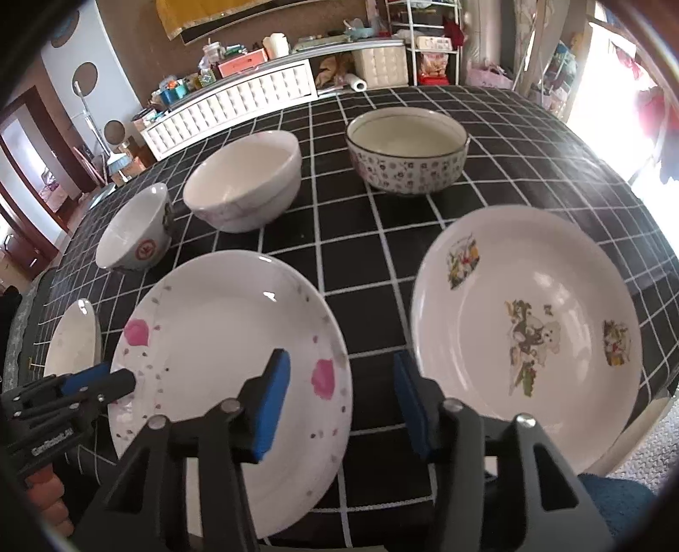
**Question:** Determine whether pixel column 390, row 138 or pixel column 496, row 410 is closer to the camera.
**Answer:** The nearer to the camera, of pixel column 390, row 138 and pixel column 496, row 410, is pixel column 496, row 410.

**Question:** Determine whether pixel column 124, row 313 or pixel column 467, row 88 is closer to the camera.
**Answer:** The nearer to the camera, of pixel column 124, row 313 and pixel column 467, row 88, is pixel column 124, row 313.

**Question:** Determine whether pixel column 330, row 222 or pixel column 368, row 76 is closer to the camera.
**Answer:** The nearer to the camera, of pixel column 330, row 222 and pixel column 368, row 76, is pixel column 330, row 222.

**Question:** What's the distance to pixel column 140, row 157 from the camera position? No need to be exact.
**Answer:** In camera coordinates, pixel column 140, row 157 has a depth of 1254 mm.

